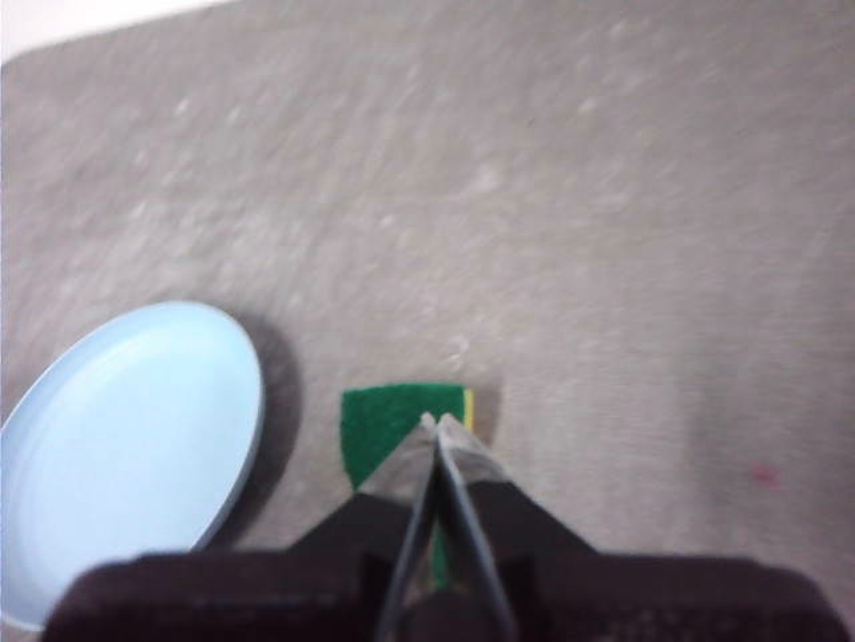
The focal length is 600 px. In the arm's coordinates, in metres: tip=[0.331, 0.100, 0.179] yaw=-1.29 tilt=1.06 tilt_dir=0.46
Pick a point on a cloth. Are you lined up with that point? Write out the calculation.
Cloth: at (389, 421)
Spot straight below the gripper: (549, 612)
Error right in the picture ≈ -0.064 m
Error up in the picture ≈ 0.081 m
Picture right, in the arm's axes = (cos(yaw), sin(yaw)) = (cos(-1.29), sin(-1.29)) = (0.277, -0.961)
Picture up, in the arm's axes = (-sin(yaw), cos(yaw)) = (0.961, 0.277)
Move = error right · picture right + error up · picture up = -0.064 · (0.277, -0.961) + 0.081 · (0.961, 0.277) = (0.060, 0.084) m
Goal = tip + move = (0.331, 0.100) + (0.060, 0.084) = (0.391, 0.184) m
Distance to move = √(0.060² + 0.084²) = 0.103 m
Lined up (within 0.02 m)? 0.103 ≥ 0.02, so no
